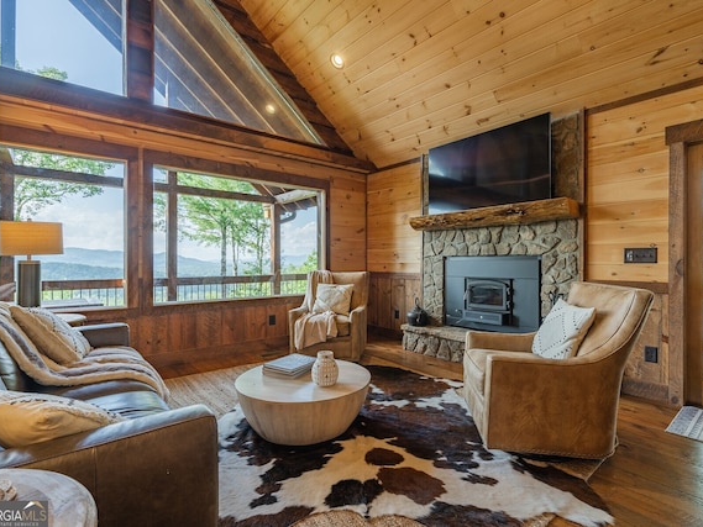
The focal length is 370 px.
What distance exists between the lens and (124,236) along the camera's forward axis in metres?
3.70

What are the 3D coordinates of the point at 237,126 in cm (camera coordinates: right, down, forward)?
(-129, -157, 422)

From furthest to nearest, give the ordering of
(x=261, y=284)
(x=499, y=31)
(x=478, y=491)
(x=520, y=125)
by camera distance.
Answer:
(x=261, y=284) > (x=520, y=125) > (x=499, y=31) > (x=478, y=491)

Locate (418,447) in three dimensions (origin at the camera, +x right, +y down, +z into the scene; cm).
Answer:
(38, 104, 206)

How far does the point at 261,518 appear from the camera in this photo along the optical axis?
4.97ft

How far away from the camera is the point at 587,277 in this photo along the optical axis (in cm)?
313

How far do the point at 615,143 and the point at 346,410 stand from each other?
3.02 m

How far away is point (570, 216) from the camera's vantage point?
312 centimetres

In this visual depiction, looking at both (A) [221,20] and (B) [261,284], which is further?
(B) [261,284]

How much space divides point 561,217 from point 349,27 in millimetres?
2693

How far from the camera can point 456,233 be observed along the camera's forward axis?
13.8ft

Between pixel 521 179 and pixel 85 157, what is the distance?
13.6 feet

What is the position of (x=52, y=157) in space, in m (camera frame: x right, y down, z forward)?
(-2.85, -1.02, 3.61)

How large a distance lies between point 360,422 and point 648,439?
1.74 m

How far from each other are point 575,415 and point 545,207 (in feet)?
6.22

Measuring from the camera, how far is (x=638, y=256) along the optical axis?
9.30ft

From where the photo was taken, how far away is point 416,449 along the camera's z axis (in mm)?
2031

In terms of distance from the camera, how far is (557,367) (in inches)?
72.3

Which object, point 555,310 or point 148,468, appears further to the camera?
point 555,310

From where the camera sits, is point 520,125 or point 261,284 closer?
point 520,125

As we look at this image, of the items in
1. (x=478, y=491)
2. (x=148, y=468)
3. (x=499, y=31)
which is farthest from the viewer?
(x=499, y=31)

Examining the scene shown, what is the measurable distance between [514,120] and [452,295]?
1.97 m

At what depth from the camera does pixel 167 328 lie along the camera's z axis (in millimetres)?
3895
